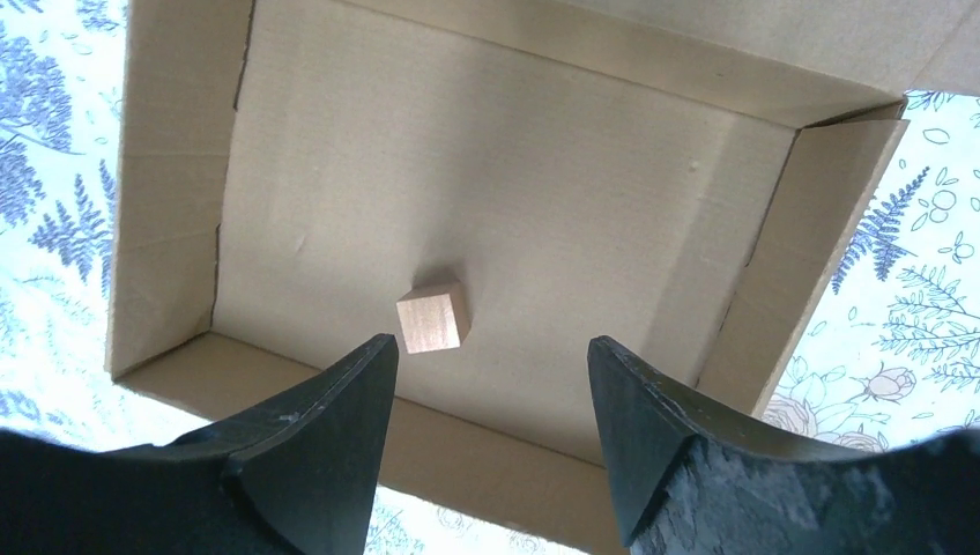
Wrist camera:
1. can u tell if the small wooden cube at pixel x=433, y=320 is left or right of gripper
left
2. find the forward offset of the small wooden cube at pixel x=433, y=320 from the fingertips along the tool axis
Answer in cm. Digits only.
4.9
